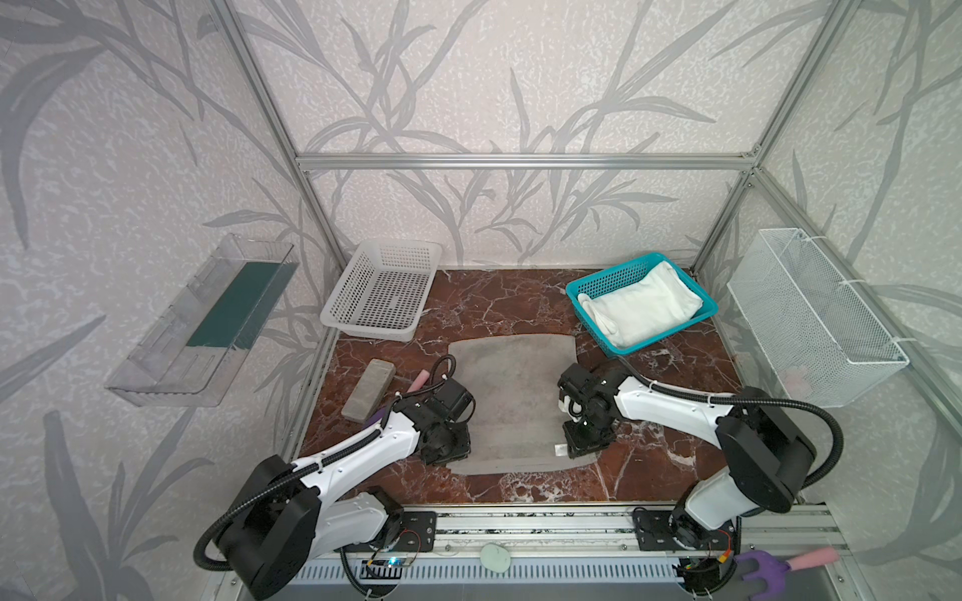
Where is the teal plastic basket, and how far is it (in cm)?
(618, 276), 112.9 cm
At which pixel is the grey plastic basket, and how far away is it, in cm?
(386, 284), 120.4 cm
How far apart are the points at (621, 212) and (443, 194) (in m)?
0.54
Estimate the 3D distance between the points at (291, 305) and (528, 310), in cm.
66.7
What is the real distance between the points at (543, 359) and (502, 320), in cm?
18.4
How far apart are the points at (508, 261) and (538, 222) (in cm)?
18.7
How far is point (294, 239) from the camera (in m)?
1.01
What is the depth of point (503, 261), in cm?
127.5
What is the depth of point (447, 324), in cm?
110.8
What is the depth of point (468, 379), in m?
0.98
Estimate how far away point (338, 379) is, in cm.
99.0
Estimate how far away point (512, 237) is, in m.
1.20
